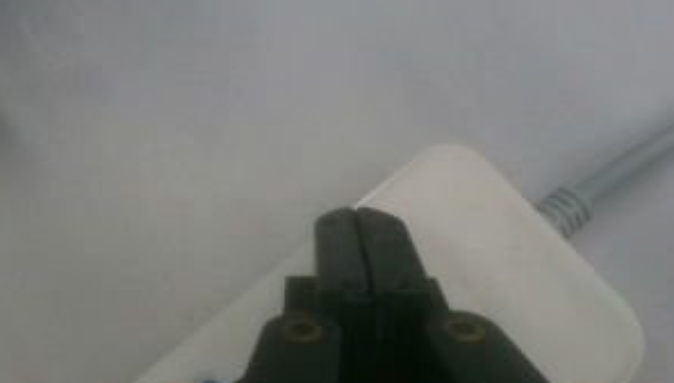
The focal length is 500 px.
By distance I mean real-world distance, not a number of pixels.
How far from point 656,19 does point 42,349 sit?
22.5 cm

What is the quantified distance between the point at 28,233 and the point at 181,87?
6.5cm

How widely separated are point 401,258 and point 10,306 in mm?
119

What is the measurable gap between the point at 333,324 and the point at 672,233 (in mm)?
133

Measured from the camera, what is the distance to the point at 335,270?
3.26 inches

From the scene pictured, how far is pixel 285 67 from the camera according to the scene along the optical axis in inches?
6.52

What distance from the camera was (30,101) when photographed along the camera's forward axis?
156mm

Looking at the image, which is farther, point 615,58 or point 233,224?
point 615,58

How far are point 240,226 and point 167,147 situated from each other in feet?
0.115

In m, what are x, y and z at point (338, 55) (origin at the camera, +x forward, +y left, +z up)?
(0.168, 0.000, 0.045)

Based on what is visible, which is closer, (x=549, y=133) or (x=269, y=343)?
(x=269, y=343)

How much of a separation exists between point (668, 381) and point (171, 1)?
194 mm

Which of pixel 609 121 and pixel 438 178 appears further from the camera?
pixel 609 121

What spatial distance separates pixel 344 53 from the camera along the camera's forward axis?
169 millimetres

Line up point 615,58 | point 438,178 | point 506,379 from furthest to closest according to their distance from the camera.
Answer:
point 615,58 → point 438,178 → point 506,379

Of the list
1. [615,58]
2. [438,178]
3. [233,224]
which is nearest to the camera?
[438,178]

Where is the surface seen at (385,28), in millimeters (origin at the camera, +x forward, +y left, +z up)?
(173, -16, 55)

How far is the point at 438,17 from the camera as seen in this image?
0.575 feet

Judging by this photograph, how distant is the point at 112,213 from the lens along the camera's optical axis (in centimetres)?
14.7

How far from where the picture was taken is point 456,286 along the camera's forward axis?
11.7 centimetres

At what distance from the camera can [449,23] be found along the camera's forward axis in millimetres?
175

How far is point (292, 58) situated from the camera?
0.167m

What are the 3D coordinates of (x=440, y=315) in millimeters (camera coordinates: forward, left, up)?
(74, -15, -19)
